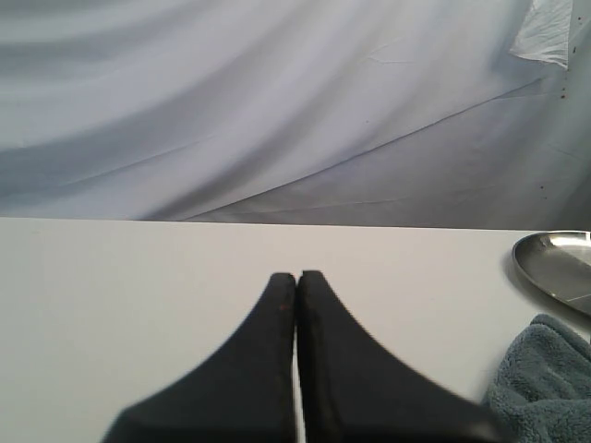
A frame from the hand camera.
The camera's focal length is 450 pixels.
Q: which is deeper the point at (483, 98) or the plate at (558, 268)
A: The point at (483, 98)
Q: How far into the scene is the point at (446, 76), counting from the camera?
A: Roughly 69.9 centimeters
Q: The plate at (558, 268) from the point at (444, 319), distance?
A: Roughly 15.5 centimeters
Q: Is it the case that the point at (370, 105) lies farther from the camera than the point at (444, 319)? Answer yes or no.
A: Yes
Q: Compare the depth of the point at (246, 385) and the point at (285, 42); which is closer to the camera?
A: The point at (246, 385)
